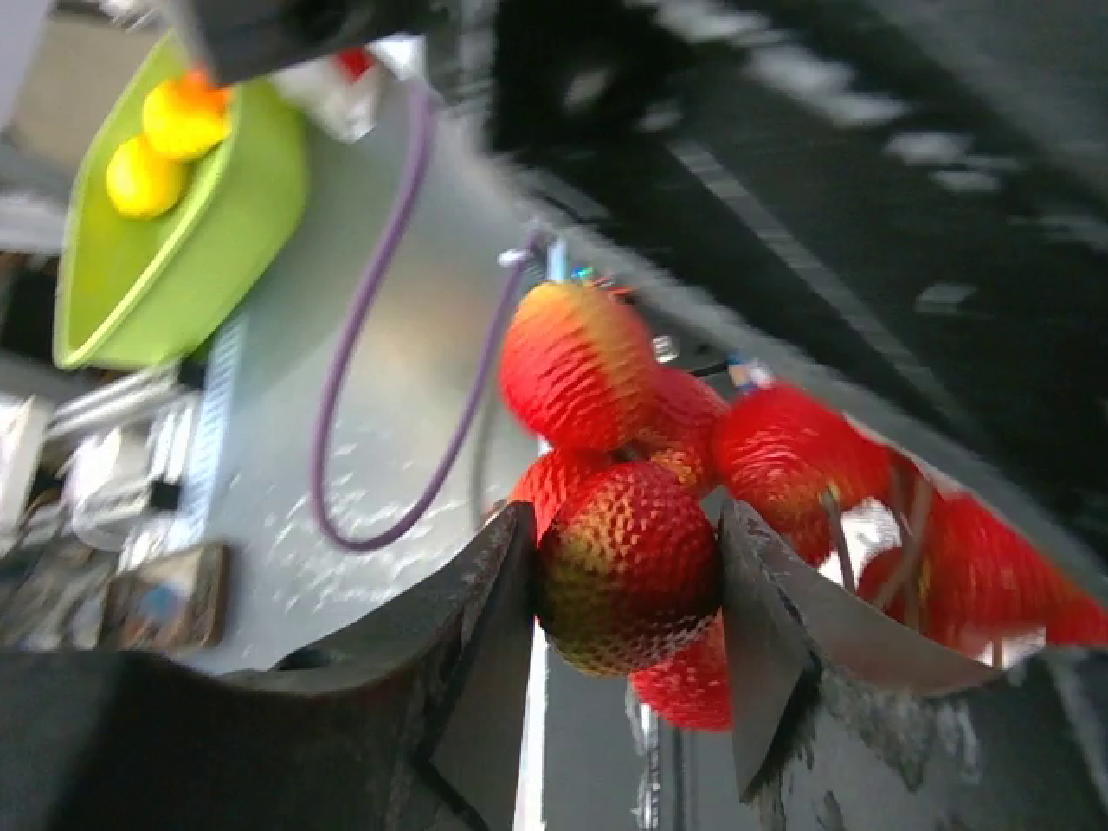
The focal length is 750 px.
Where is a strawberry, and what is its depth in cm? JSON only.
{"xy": [627, 549], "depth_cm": 12.7}
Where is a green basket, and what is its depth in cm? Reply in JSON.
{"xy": [158, 276], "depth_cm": 56.2}
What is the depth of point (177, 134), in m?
0.743
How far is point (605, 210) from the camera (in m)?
0.063
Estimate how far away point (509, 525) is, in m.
0.126
